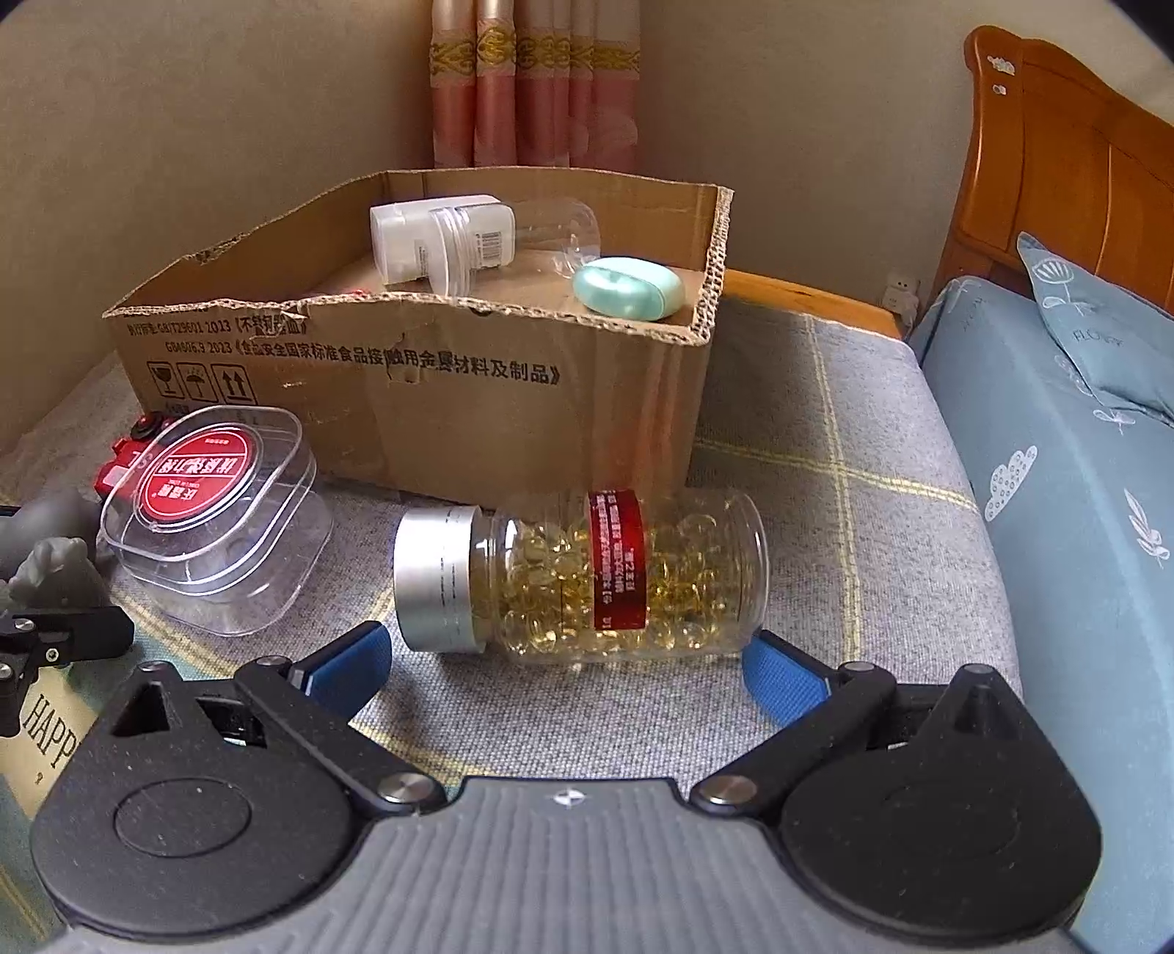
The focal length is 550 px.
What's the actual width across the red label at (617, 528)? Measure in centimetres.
1.1

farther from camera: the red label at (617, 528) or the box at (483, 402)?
box

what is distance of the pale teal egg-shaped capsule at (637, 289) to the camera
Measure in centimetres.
25.2

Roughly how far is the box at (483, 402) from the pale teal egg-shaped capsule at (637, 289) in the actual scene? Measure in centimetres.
13.9

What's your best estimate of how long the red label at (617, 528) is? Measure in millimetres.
33

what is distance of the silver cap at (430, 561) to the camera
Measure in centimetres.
11.7

